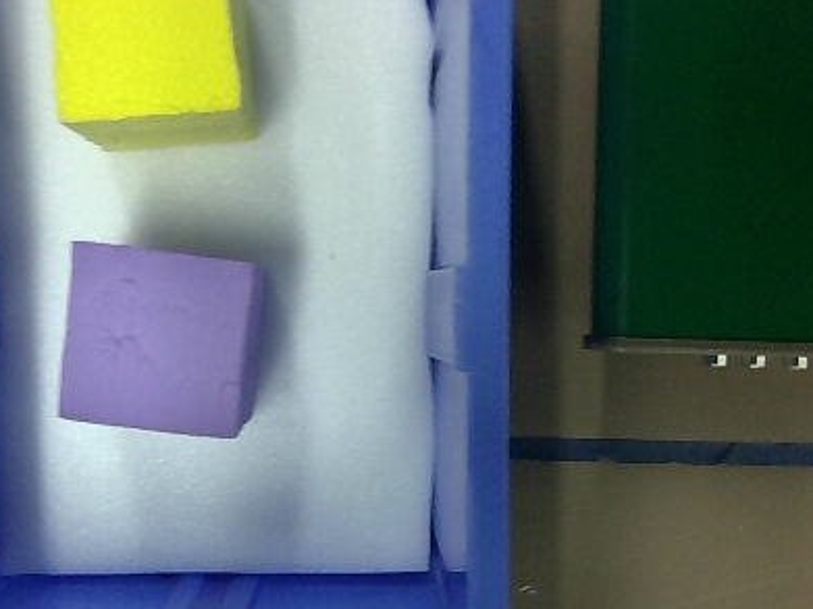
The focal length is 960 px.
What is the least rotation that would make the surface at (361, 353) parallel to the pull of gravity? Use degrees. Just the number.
88
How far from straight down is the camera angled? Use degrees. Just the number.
2
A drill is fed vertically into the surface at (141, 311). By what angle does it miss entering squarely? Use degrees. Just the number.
3
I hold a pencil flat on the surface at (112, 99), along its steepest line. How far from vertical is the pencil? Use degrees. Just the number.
88
